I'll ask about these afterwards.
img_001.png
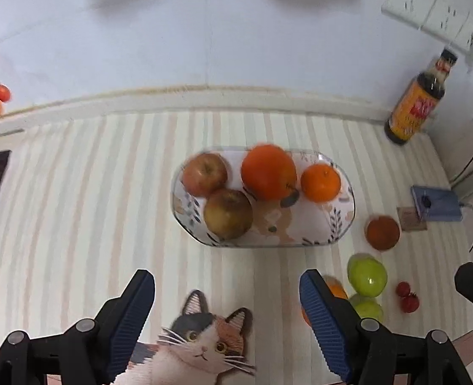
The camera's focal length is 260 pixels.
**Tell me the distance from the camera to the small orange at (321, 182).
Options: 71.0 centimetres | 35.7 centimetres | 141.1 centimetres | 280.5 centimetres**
35.7 centimetres

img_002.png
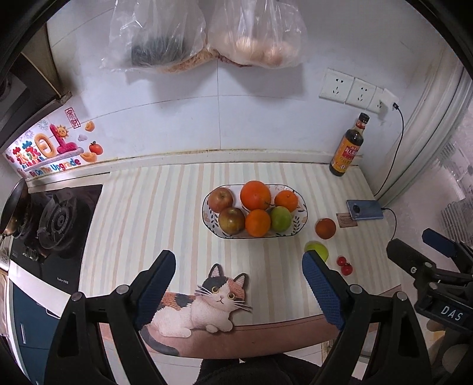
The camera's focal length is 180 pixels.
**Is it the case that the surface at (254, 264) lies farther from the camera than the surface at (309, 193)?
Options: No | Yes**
No

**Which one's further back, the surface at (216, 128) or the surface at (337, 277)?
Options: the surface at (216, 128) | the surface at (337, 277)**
the surface at (216, 128)

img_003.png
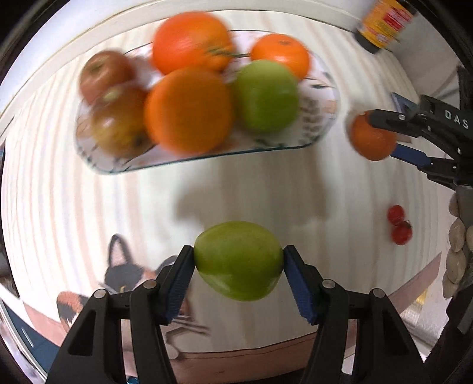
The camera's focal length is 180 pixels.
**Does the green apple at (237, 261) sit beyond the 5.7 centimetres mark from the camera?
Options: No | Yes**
Yes

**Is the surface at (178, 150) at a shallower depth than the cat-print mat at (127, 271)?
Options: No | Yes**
Yes

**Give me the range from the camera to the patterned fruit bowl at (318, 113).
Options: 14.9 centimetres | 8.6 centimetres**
14.9 centimetres

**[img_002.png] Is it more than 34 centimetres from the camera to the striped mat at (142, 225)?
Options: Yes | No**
Yes

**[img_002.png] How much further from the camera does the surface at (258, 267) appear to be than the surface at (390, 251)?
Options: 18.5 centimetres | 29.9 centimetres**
29.9 centimetres

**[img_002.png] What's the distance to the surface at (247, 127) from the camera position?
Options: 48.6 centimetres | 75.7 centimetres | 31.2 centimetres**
48.6 centimetres

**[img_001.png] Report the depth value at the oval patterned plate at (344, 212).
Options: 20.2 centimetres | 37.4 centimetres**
37.4 centimetres

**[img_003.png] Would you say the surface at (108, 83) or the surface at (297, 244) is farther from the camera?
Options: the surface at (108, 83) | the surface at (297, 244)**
the surface at (297, 244)

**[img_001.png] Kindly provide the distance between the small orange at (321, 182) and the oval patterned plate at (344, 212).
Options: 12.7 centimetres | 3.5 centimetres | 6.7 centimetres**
6.7 centimetres

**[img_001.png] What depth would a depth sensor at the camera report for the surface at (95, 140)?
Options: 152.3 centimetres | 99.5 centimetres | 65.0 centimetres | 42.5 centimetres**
42.5 centimetres

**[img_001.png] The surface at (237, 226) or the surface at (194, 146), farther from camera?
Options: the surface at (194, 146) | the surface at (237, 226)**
the surface at (194, 146)

